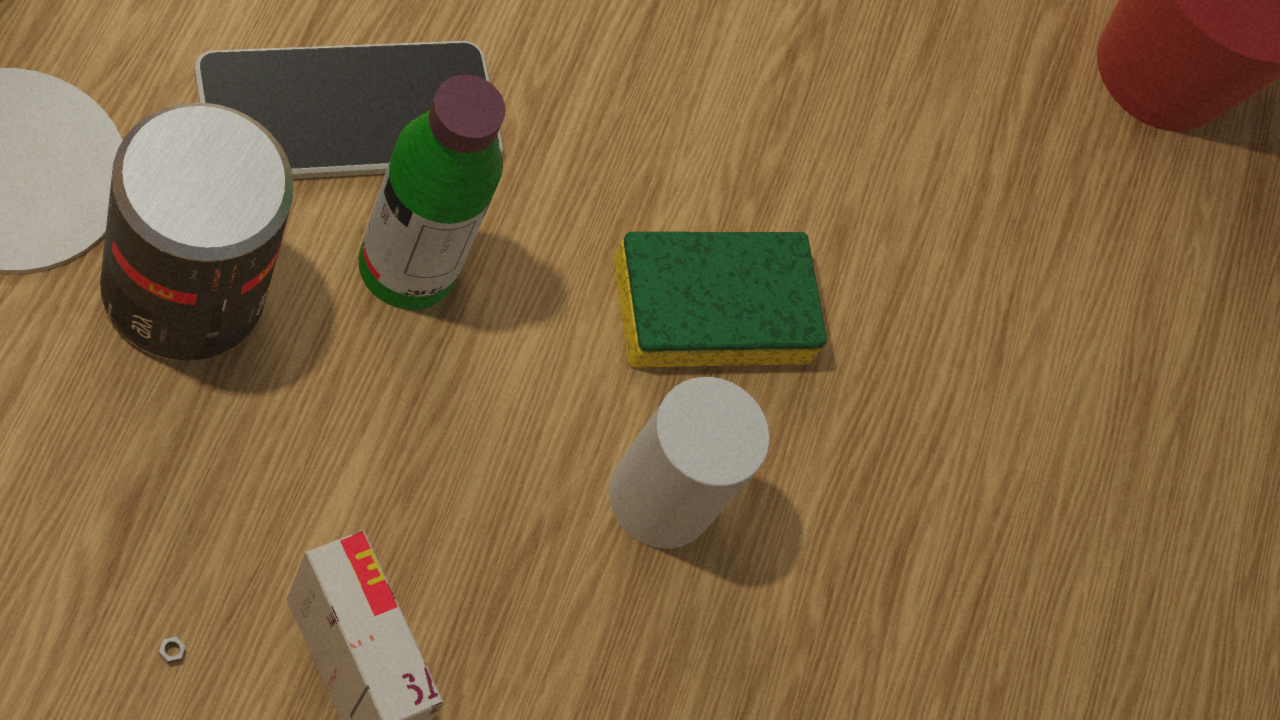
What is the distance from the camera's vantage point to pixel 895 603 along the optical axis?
40.24 inches

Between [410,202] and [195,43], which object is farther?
[195,43]

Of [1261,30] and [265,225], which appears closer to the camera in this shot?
[265,225]

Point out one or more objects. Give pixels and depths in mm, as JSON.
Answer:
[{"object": "sponge", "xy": [718, 299], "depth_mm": 1033}, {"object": "phone", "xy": [335, 97], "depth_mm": 1042}]

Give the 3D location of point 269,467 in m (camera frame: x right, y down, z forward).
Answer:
(-0.165, 0.048, 0.966)

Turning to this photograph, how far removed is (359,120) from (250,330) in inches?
4.91

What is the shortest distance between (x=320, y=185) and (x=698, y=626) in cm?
27.5

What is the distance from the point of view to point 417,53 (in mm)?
1065

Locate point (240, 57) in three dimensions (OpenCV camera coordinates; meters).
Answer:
(-0.191, -0.145, 1.037)

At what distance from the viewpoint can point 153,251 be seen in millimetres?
883

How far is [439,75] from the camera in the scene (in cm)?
106.3

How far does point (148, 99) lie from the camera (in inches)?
40.32

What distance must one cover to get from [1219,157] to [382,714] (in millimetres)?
584

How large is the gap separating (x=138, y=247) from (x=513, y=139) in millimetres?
239

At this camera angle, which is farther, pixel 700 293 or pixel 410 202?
pixel 700 293

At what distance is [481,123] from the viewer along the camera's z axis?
0.893 metres

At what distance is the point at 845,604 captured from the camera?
3.329 feet

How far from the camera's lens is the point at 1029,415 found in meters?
1.084
